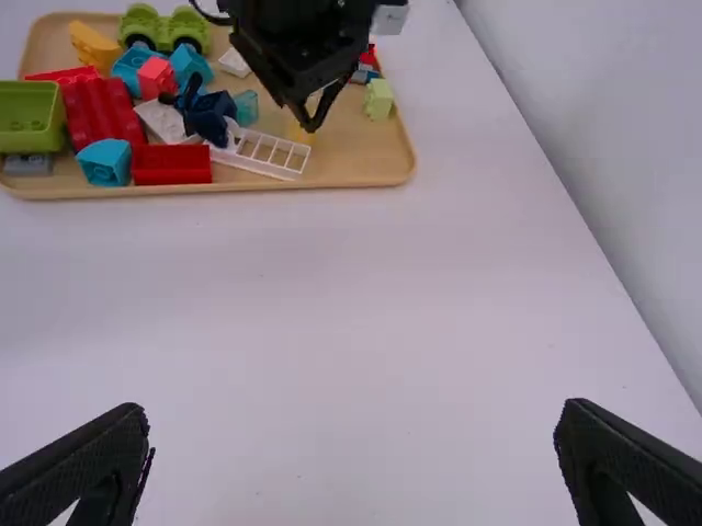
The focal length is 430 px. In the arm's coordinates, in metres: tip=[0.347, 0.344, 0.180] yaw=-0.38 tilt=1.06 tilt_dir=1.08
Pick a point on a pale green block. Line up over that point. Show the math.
Pale green block: at (378, 99)
Where the gripper would land: (293, 512)
Gap right in the picture ≈ 0.061 m
Gap up in the picture ≈ 0.386 m
Picture right, in the arm's axes = (cos(yaw), sin(yaw)) = (cos(-0.38), sin(-0.38)) = (0.929, -0.371)
Picture up, in the arm's axes = (-sin(yaw), cos(yaw)) = (0.371, 0.929)
Move = gap right × picture right + gap up × picture up = 0.061 × (0.929, -0.371) + 0.386 × (0.371, 0.929) = (0.200, 0.336) m
Goal = tip + move = (0.347, 0.344) + (0.200, 0.336) = (0.547, 0.680) m
Distance to move = √(0.200² + 0.336²) = 0.391 m
Lined up to begin with (within 0.02 m)? 0.391 ≥ 0.02, so no
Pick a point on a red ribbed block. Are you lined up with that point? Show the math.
Red ribbed block: at (102, 113)
Where the gripper would land: (293, 512)
Gap right in the picture ≈ -0.195 m
Gap up in the picture ≈ 0.305 m
Picture right, in the arm's axes = (cos(yaw), sin(yaw)) = (cos(-0.38), sin(-0.38)) = (0.929, -0.371)
Picture up, in the arm's axes = (-sin(yaw), cos(yaw)) = (0.371, 0.929)
Move = gap right × picture right + gap up × picture up = -0.195 × (0.929, -0.371) + 0.305 × (0.371, 0.929) = (-0.068, 0.356) m
Goal = tip + move = (0.347, 0.344) + (-0.068, 0.356) = (0.279, 0.700) m
Distance to move = √((-0.068)² + 0.356²) = 0.362 m
Lined up (within 0.02 m)? 0.362 ≥ 0.02, so no
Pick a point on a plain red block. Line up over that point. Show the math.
Plain red block: at (171, 164)
Where the gripper would land: (293, 512)
Gap right in the picture ≈ -0.125 m
Gap up in the picture ≈ 0.256 m
Picture right, in the arm's axes = (cos(yaw), sin(yaw)) = (cos(-0.38), sin(-0.38)) = (0.929, -0.371)
Picture up, in the arm's axes = (-sin(yaw), cos(yaw)) = (0.371, 0.929)
Move = gap right × picture right + gap up × picture up = -0.125 × (0.929, -0.371) + 0.256 × (0.371, 0.929) = (-0.021, 0.284) m
Goal = tip + move = (0.347, 0.344) + (-0.021, 0.284) = (0.326, 0.628) m
Distance to move = √((-0.021)² + 0.284²) = 0.285 m
Lined up to begin with (within 0.02 m)? 0.285 ≥ 0.02, so no
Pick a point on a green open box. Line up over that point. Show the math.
Green open box: at (32, 116)
Where the gripper would land: (293, 512)
Gap right in the picture ≈ -0.247 m
Gap up in the picture ≈ 0.290 m
Picture right, in the arm's axes = (cos(yaw), sin(yaw)) = (cos(-0.38), sin(-0.38)) = (0.929, -0.371)
Picture up, in the arm's axes = (-sin(yaw), cos(yaw)) = (0.371, 0.929)
Move = gap right × picture right + gap up × picture up = -0.247 × (0.929, -0.371) + 0.290 × (0.371, 0.929) = (-0.122, 0.361) m
Goal = tip + move = (0.347, 0.344) + (-0.122, 0.361) = (0.225, 0.705) m
Distance to move = √((-0.122)² + 0.361²) = 0.381 m
Lined up to begin with (within 0.02 m)? 0.381 ≥ 0.02, so no
